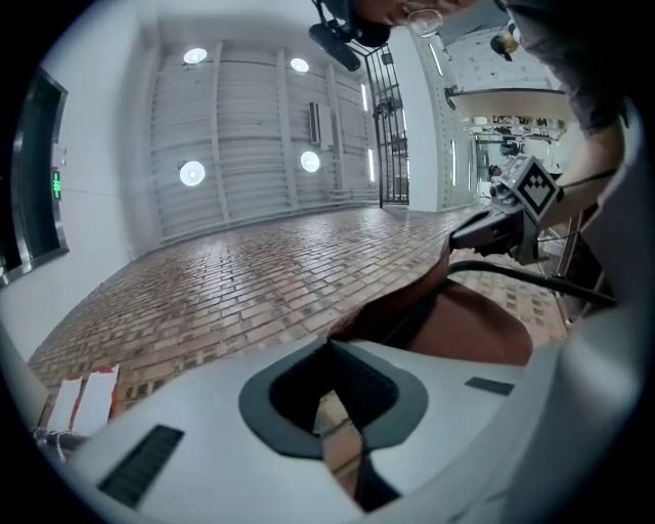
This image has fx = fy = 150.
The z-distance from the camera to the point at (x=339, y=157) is 4.93 meters.
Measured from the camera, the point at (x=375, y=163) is 5.43 meters away.
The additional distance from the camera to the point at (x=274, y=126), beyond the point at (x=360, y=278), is 2.93 meters.
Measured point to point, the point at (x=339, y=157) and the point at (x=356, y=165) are 0.81 meters apart.
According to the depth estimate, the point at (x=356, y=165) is 5.33 meters from the camera.
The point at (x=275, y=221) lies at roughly 3.32 meters from the camera.
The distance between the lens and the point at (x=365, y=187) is 5.81 meters.
